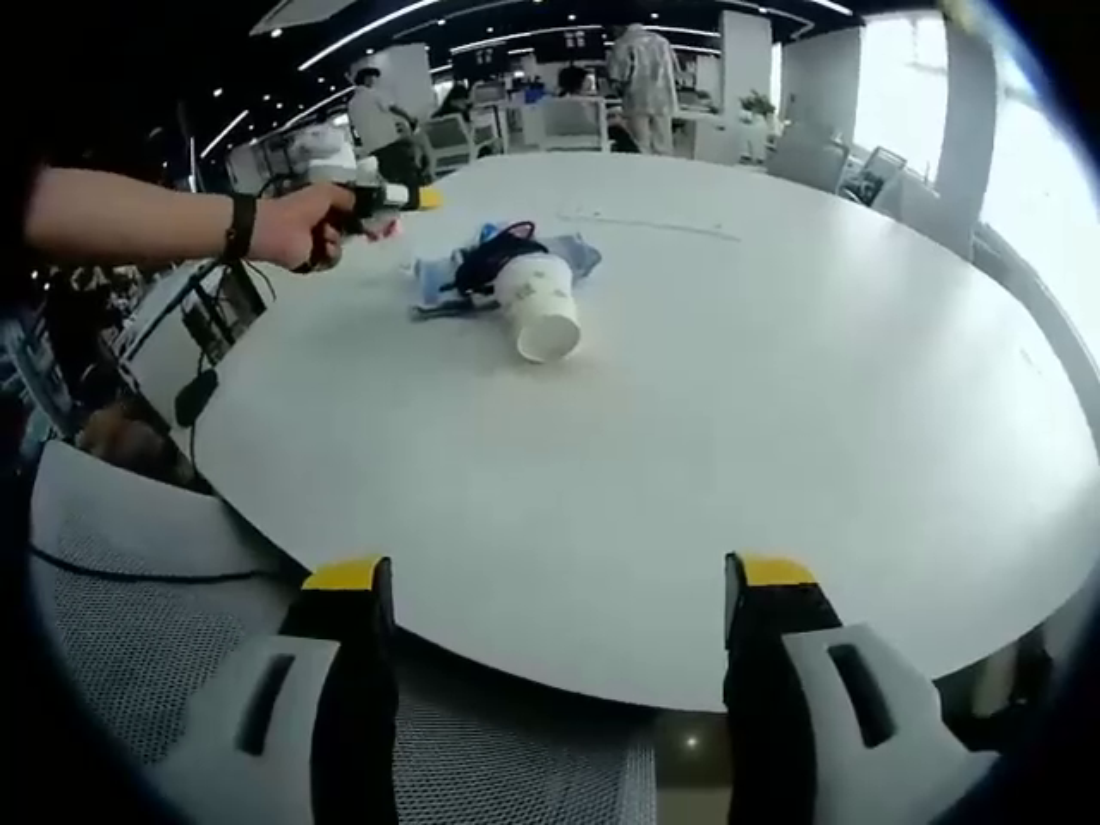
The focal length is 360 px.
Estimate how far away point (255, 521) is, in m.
0.222
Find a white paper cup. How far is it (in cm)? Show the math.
Location: (537, 282)
Opposite edges: (505, 313), (575, 303)
Apparent size = sqrt((575 - 505)^2 + (313 - 303)^2) = 71 px
Real size ≈ 5.8 cm
Depth = focal length * real size / apparent size = 360 * 5.8 / 71 = 29.4 cm
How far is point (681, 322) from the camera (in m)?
0.331
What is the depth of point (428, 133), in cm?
216.0
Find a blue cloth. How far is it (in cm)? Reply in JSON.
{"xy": [571, 248], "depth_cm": 40.4}
